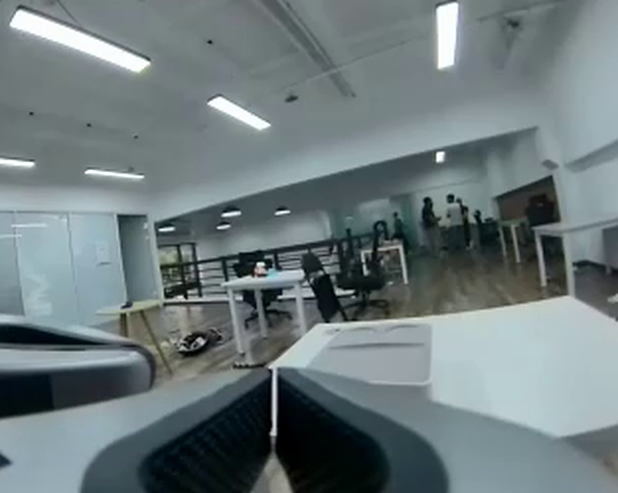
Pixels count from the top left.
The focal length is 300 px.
### what is distance of the spot at 194,103 to the camera
1. 13.6 feet 2. 19.9 feet
1

### How much farther than the spot at 482,24 is the spot at 437,249 from the camera?
1. 18.3 feet 2. 12.8 feet 3. 8.9 feet 4. 26.3 feet
3

### The spot at 344,282 is how far from the camera?
1. 28.3 feet 2. 12.4 feet 3. 42.9 feet 4. 18.7 feet
2

